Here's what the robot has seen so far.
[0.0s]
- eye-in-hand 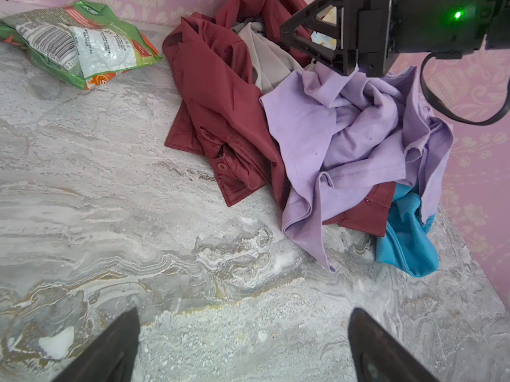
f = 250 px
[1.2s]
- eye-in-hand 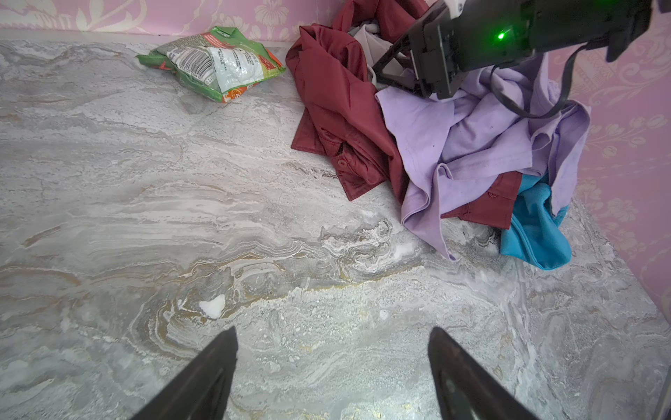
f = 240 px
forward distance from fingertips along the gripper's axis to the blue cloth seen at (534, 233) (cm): 23.8
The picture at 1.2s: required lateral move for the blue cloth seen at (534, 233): right
